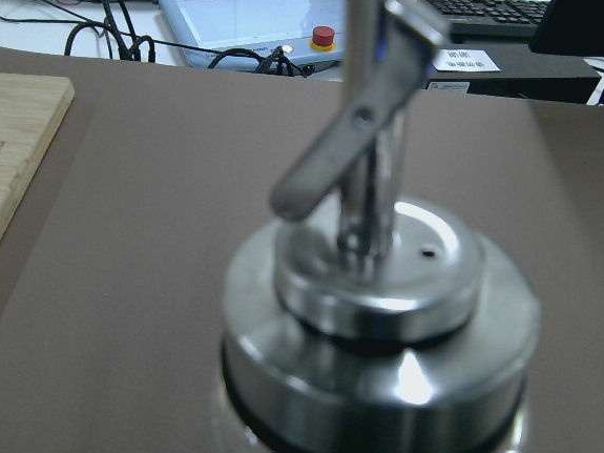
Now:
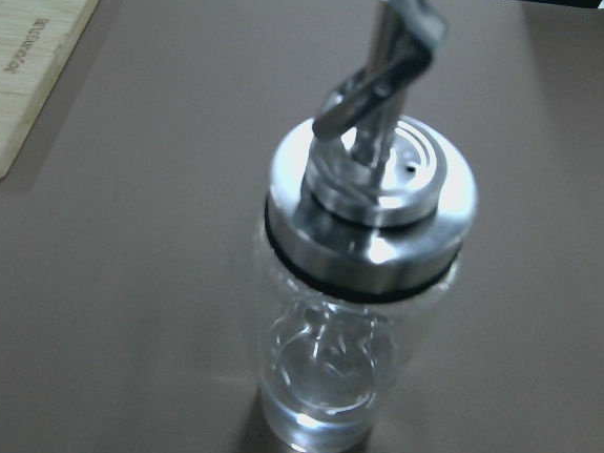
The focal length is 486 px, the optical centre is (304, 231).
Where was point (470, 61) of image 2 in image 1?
[488, 172]
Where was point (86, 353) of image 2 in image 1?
out of view
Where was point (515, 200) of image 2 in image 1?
[574, 351]
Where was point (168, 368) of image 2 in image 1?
out of view
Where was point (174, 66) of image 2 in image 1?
[157, 193]
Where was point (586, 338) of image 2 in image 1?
out of view
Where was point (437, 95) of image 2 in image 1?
[461, 216]
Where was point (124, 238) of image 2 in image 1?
[98, 447]
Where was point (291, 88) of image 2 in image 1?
hidden
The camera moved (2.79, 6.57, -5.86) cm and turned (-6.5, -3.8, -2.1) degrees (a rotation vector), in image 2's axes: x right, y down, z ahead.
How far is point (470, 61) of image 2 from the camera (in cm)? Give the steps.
In image 1: (488, 172)
Lens distortion: small
Without the rotation = (488, 172) rotated by (6.5, 3.8, 2.1) degrees = (533, 120)
Parallax in x = 533 − 470 = 63 px
Pixels from centre = 533 − 304 = 229 px
Depth = (focal length × move right − pixels from centre × move ahead) / parallax = (486 × 2.79 − 229 × (-5.86)) / 63 = (1355.94 − (-1341.94)) / 63 = 2697.88 / 63 = 42.8 cm
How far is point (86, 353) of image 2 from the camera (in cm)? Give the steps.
In image 1: out of view, so can't triangulate
Estimated depth ≈ 25.4 cm
